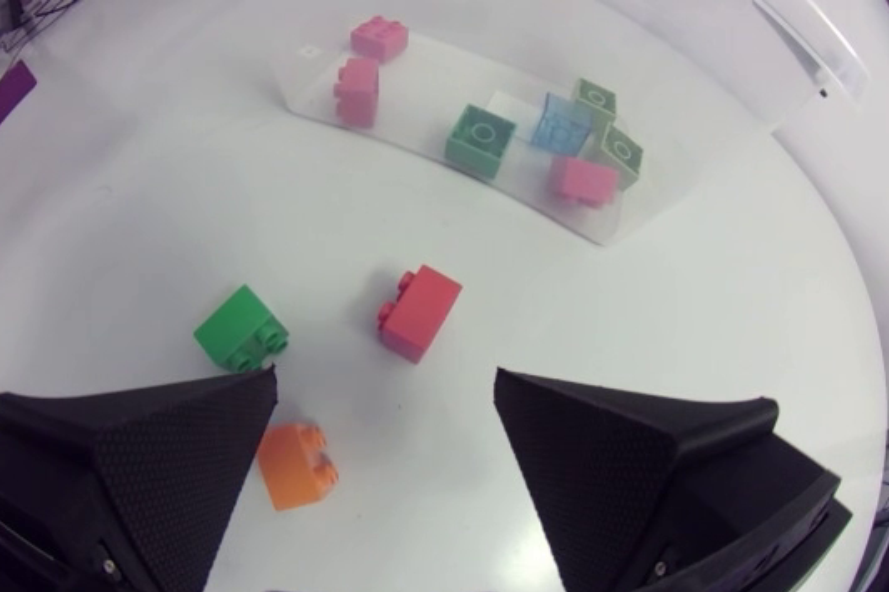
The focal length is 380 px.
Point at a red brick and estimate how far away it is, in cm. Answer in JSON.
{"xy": [419, 312], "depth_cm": 14.7}
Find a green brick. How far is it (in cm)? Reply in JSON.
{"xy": [242, 327], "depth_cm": 14.3}
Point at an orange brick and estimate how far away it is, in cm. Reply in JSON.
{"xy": [296, 464], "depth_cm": 12.3}
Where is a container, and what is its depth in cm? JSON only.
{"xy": [439, 75], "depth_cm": 15.0}
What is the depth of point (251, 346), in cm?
14.6
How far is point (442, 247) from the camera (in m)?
0.193
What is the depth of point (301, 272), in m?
0.186
